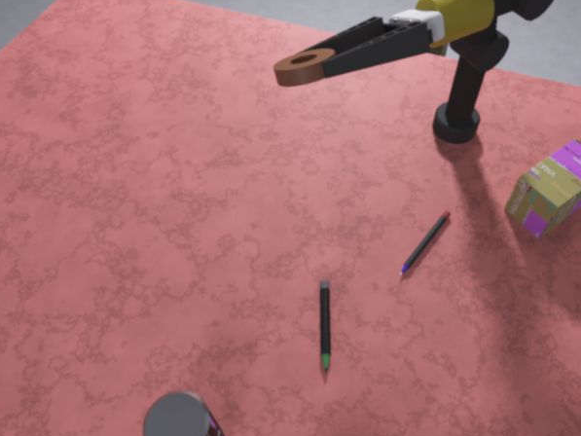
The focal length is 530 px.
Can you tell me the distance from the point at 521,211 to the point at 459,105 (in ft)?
0.630

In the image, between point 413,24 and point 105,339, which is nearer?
point 413,24

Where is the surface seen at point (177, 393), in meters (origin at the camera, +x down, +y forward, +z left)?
(0.177, 0.540, 0.114)

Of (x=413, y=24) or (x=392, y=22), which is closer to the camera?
(x=413, y=24)

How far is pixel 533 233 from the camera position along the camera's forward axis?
0.765m

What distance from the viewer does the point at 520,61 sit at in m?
2.338

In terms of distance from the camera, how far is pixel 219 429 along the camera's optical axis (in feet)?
1.919

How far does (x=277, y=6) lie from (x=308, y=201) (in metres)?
2.112

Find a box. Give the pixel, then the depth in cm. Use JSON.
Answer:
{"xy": [557, 187], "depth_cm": 71.7}

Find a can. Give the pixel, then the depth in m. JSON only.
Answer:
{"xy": [182, 426], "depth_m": 0.521}

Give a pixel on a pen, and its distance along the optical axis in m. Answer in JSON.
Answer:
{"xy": [425, 241], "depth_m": 0.758}

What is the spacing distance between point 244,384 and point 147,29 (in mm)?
771

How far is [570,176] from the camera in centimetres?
72.7

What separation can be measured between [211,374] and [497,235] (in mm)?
452

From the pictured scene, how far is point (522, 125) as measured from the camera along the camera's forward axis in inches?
35.17

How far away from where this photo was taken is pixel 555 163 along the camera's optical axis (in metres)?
0.741

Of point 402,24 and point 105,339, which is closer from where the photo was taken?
point 402,24

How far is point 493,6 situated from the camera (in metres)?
0.621

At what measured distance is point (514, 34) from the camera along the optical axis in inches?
96.46

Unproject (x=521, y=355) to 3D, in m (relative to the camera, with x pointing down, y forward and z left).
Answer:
(0.176, 0.666, -0.295)
